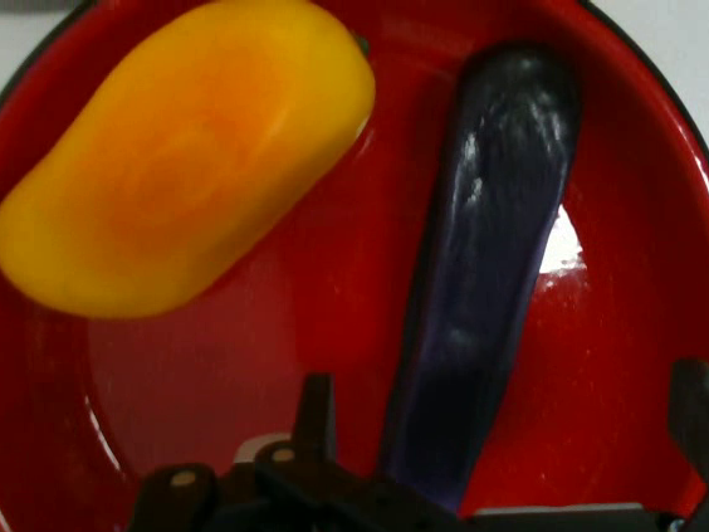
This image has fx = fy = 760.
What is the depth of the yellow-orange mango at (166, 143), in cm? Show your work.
Physical size ~ 6.0 cm
Opposite edges: (104, 81), (261, 238)
Size in pixels = sqrt((261 - 104)**2 + (238 - 81)**2) = 222 px
Distance from the camera = focal length * physical size / size in pixels = 760 * 6.0 / 222 = 20.5 cm
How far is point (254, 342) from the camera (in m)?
0.258
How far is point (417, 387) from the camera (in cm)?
22.7
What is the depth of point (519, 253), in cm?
21.8
